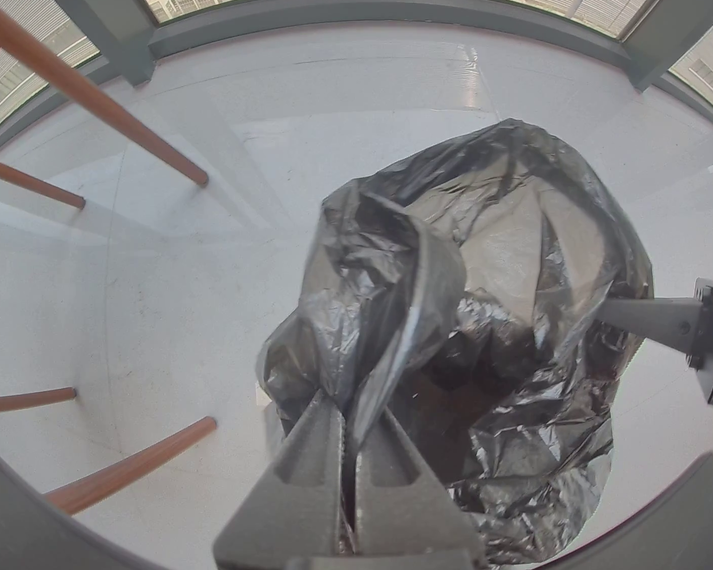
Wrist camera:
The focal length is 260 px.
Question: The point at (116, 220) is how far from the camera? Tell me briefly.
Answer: The camera is separated from the point at (116, 220) by 399 mm.

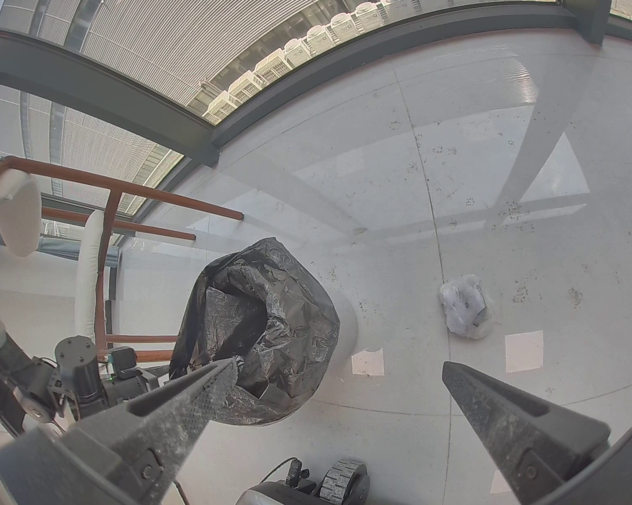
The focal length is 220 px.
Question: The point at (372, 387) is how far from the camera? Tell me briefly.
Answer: The camera is separated from the point at (372, 387) by 402 mm.

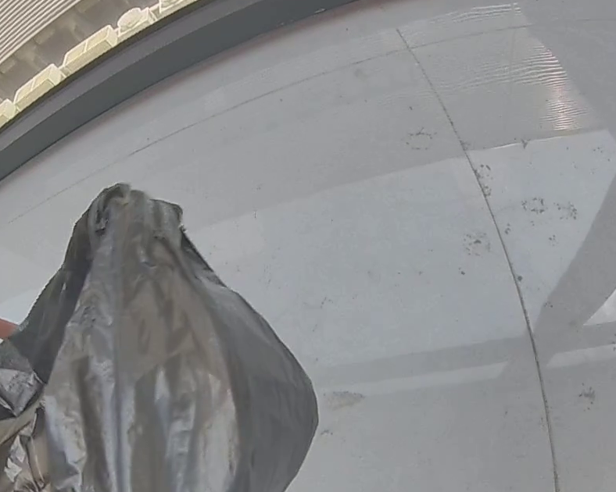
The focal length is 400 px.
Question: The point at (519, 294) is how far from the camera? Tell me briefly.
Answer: The camera is separated from the point at (519, 294) by 353 mm.

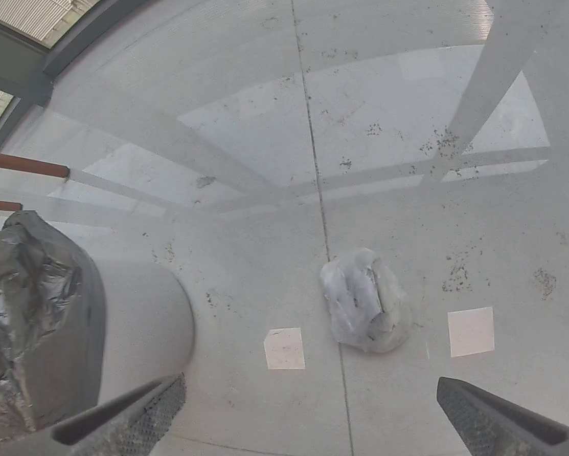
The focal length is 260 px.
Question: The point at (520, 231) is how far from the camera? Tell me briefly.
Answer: The camera is separated from the point at (520, 231) by 229 mm.

